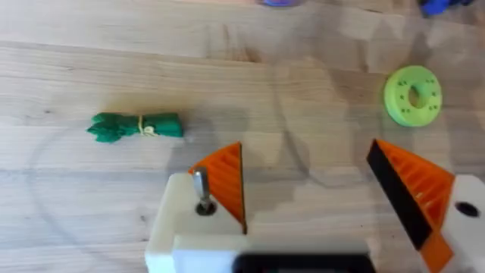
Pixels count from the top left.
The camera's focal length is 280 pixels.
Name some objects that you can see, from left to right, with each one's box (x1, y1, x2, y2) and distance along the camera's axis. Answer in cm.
green cloth bundle: [87, 112, 183, 143]; 30.1 cm
lime green ring: [384, 66, 443, 127]; 39.5 cm

